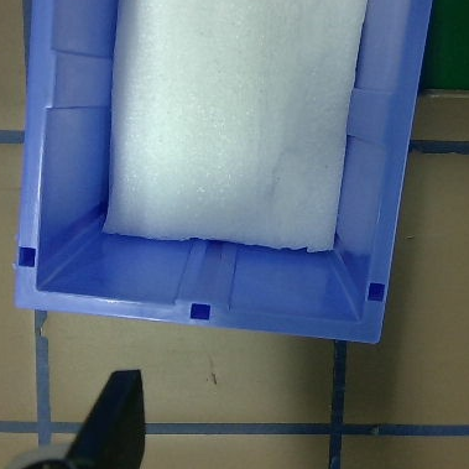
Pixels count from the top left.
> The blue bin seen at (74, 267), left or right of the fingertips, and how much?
Left 13.1 cm
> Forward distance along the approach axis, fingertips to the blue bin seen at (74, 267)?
18.5 cm
